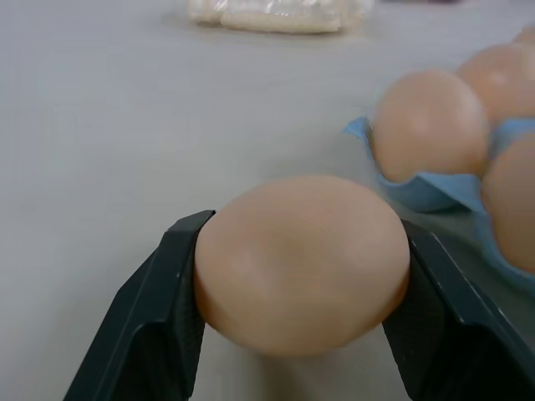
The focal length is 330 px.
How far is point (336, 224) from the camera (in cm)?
6.9
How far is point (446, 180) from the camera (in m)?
0.09
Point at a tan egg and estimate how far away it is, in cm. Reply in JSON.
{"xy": [302, 262], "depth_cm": 6.4}
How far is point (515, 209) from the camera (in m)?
0.08
